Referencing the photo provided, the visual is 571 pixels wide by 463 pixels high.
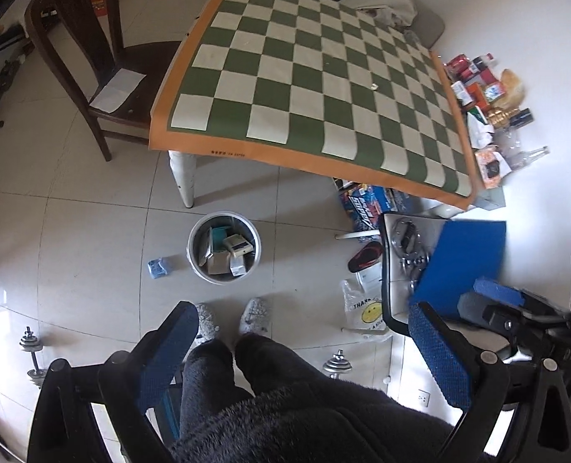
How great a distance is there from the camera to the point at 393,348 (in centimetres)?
126.8

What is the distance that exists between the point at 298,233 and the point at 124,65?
1.064 m

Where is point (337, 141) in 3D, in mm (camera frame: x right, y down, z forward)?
(102, -179, 479)

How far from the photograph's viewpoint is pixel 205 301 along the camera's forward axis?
1019 mm

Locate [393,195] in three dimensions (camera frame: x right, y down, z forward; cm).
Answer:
(47.6, -15.8, 105.3)

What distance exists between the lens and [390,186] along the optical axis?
567 millimetres

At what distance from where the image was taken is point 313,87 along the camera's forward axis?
490mm

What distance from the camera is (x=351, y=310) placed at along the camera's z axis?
3.767 ft

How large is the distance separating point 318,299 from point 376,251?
1.367ft

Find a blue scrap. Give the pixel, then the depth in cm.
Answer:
(159, 267), 95.4 cm

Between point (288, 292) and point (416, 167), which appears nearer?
point (416, 167)

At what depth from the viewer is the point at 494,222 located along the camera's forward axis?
2.526 feet

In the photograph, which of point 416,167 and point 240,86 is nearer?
point 240,86

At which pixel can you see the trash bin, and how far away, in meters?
(224, 248), 0.946 meters

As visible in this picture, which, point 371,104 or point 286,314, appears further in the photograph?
point 286,314

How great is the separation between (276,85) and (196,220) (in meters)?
0.751

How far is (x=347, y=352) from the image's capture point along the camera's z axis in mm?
1190

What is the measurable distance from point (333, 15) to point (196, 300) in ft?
3.919

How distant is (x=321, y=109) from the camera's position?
1.583 ft
